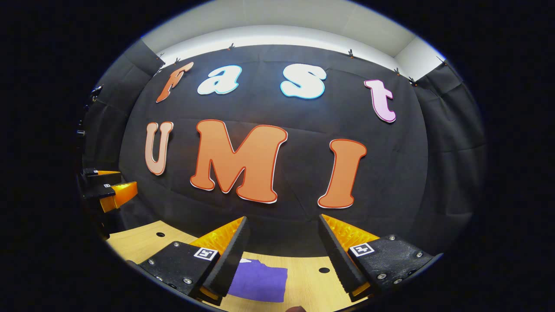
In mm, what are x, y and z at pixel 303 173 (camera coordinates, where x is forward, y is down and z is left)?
(467, 54, -84)

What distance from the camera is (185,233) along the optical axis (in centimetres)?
53.7

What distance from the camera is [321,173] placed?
1.534 ft

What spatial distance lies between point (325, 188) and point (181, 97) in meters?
0.812

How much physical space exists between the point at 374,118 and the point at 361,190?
34.7 cm

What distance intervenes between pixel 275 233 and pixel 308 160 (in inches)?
14.30

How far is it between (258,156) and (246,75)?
0.418m

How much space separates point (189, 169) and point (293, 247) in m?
0.586

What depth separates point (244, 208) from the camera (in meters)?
0.479

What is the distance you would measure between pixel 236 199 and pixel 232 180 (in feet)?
0.284

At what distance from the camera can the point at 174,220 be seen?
51.6 centimetres

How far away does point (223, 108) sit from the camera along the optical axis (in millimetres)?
479

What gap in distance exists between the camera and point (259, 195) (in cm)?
46.7

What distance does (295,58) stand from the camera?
506mm

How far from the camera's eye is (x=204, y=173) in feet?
1.524

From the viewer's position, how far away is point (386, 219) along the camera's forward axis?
47.4 cm

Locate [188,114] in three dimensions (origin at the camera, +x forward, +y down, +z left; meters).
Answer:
(0.483, -0.227, 0.393)

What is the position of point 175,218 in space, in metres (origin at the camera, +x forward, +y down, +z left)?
(0.512, 0.344, 0.539)
